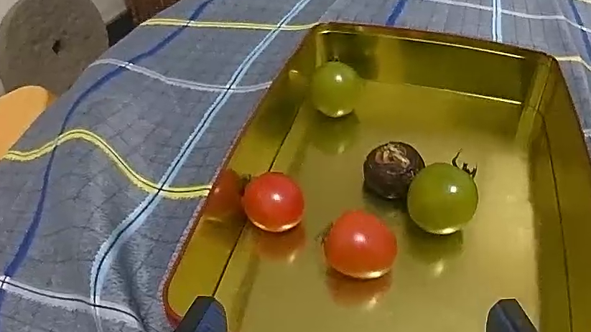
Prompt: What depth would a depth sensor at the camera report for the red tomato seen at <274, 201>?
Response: Around 21.7 centimeters.

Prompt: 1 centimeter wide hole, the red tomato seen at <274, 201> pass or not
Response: nope

